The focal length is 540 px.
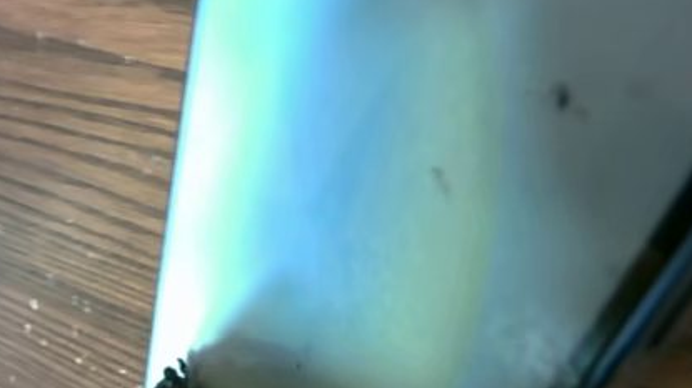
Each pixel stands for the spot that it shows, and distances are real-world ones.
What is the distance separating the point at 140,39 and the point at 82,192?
41 mm

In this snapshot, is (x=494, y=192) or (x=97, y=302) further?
(x=97, y=302)

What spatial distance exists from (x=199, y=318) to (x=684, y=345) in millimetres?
74

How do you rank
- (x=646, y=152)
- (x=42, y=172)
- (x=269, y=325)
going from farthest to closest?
(x=42, y=172) > (x=269, y=325) > (x=646, y=152)

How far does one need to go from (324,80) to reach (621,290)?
46 millimetres

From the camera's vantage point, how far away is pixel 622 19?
6.0 centimetres

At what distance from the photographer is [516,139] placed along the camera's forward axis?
66 millimetres

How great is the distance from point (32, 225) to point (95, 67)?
51 mm

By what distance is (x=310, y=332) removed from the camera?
82 mm

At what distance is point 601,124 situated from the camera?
6.4 centimetres

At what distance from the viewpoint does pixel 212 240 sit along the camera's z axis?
0.089m

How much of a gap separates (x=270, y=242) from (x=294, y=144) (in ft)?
0.054

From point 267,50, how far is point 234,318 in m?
0.044

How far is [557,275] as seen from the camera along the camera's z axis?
0.228ft

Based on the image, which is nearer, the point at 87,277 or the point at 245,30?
the point at 245,30

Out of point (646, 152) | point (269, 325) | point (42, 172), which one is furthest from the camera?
point (42, 172)

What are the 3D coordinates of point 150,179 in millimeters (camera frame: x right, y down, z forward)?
(-40, -3, 108)

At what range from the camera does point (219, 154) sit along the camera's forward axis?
0.085 m

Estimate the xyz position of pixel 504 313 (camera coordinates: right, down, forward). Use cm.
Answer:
(2.1, 1.6, 7.2)

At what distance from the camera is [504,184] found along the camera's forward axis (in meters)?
0.068

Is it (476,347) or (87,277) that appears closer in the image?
(476,347)

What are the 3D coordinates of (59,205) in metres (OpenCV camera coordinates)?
(-0.068, 0.003, 0.123)

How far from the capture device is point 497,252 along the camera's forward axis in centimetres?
7.1
